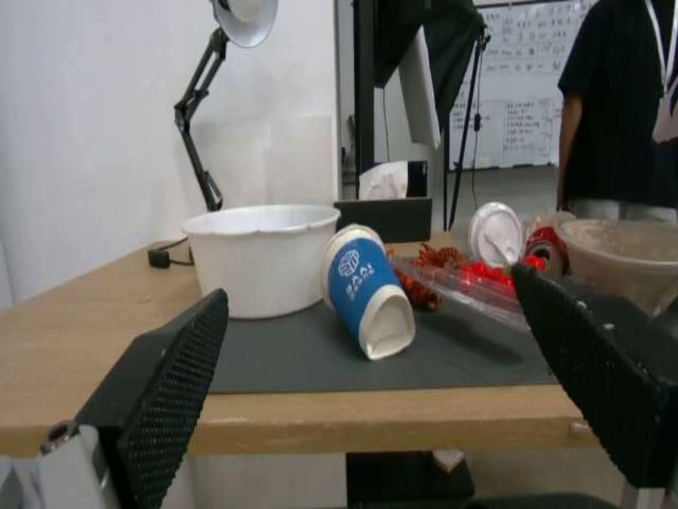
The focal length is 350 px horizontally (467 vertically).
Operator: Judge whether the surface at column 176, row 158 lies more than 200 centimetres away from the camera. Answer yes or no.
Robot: no
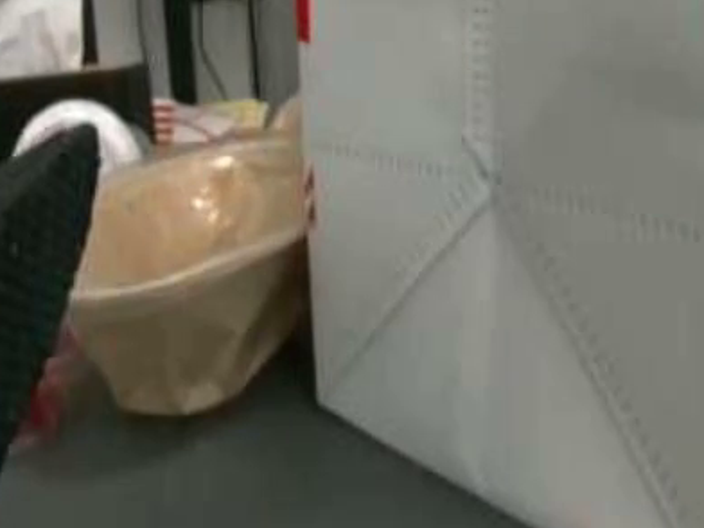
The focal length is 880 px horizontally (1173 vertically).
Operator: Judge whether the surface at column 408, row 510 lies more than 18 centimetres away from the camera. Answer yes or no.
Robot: yes
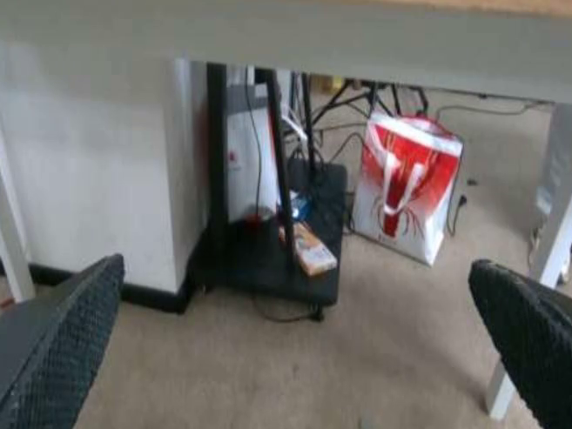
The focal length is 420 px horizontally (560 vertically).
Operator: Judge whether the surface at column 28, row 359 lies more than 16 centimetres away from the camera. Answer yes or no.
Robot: no
